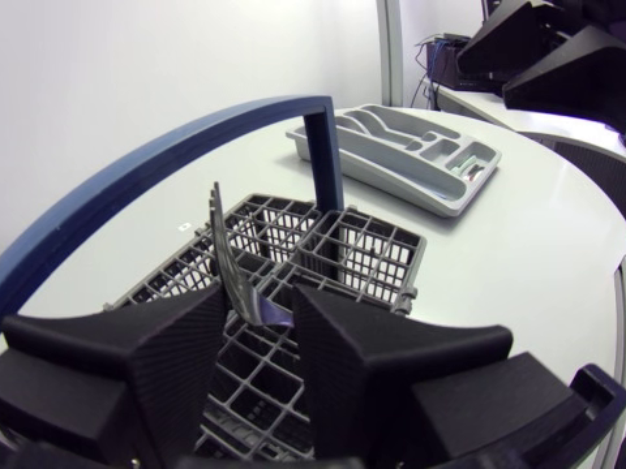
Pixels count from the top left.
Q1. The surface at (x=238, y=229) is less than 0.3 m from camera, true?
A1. yes

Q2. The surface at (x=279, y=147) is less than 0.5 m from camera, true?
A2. no

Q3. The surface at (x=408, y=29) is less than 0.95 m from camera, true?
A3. no

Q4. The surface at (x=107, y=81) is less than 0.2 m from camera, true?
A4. no

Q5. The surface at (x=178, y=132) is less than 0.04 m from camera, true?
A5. no

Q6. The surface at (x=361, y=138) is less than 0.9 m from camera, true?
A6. yes

